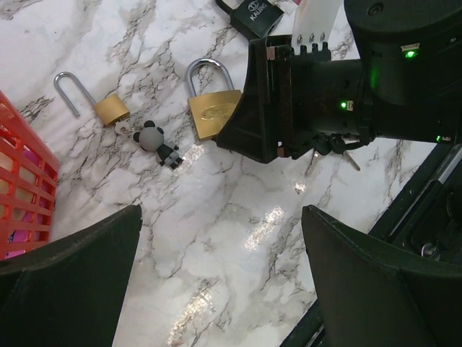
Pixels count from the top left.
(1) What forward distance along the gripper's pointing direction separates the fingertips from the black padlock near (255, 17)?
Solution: 29.7 centimetres
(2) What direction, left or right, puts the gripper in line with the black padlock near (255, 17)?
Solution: Right
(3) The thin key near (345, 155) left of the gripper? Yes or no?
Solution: No
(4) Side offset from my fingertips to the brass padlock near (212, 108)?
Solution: 1.7 centimetres to the left
